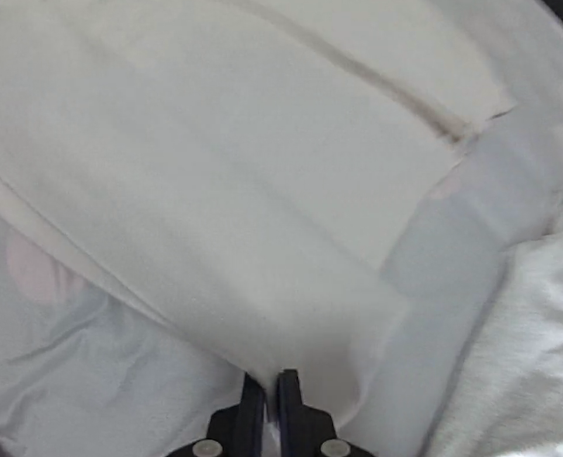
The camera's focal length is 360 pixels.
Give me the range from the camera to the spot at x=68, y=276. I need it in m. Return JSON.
{"answer_m": 0.168}
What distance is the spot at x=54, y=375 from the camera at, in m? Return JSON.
{"answer_m": 0.149}
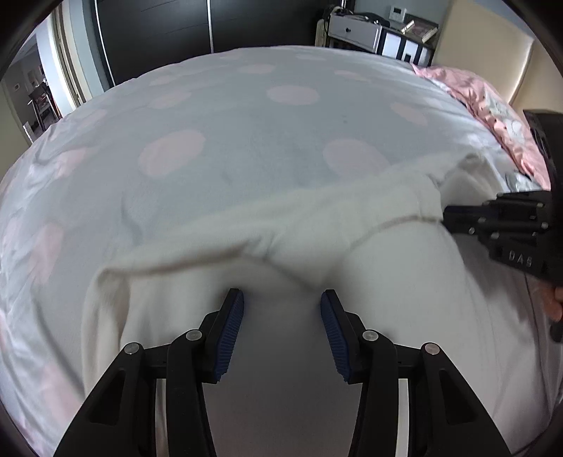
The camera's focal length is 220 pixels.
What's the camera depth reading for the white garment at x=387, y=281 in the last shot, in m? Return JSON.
{"answer_m": 0.128}
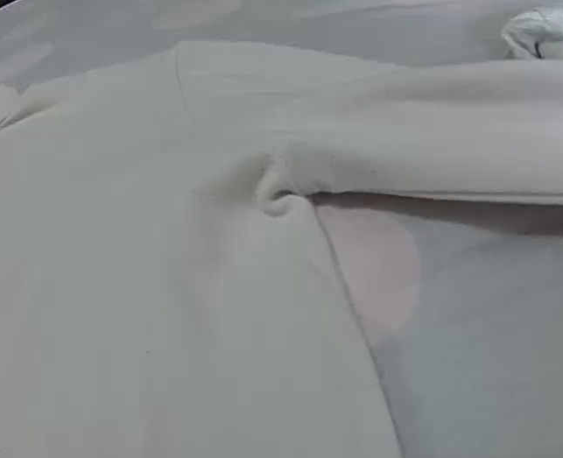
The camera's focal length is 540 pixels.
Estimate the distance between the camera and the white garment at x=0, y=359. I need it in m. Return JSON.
{"answer_m": 0.168}
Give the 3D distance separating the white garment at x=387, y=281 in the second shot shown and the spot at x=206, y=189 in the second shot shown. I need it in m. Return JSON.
{"answer_m": 0.148}
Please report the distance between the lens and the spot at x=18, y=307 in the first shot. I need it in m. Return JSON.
{"answer_m": 0.155}
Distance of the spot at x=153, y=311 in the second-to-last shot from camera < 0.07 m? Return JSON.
{"answer": false}
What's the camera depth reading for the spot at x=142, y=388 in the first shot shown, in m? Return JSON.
{"answer_m": 0.158}
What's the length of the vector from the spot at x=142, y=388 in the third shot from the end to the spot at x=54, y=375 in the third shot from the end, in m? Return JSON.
{"answer_m": 0.050}
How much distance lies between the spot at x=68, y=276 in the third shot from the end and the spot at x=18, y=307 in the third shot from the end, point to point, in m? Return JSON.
{"answer_m": 0.035}
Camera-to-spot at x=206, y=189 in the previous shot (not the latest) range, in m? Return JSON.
{"answer_m": 0.160}
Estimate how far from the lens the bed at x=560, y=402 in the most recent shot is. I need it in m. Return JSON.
{"answer_m": 0.127}
